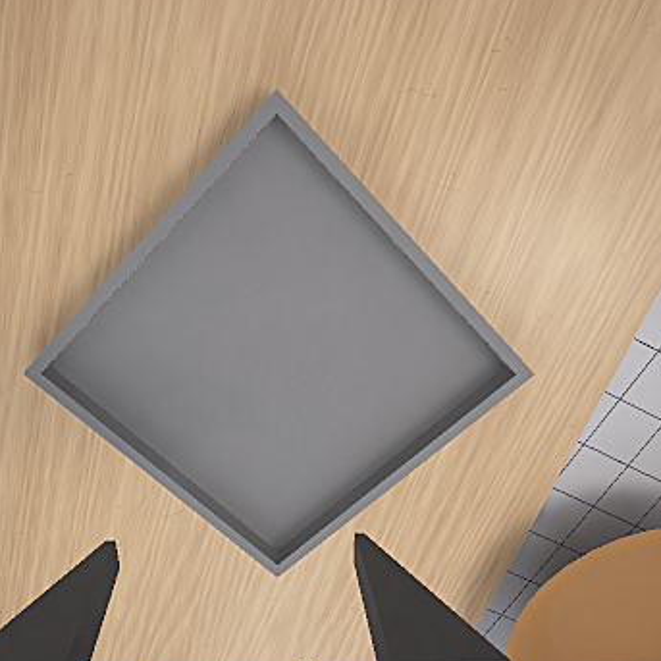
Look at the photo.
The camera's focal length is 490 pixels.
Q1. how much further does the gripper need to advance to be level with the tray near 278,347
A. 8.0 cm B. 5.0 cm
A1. A

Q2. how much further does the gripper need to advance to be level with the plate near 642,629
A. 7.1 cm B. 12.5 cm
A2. A

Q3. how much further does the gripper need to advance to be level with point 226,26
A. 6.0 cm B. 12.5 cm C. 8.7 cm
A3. C

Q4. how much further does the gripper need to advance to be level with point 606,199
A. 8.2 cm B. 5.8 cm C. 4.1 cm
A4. A

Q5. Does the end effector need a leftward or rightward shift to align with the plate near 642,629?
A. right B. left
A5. A

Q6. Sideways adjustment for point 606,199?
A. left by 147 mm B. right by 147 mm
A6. B

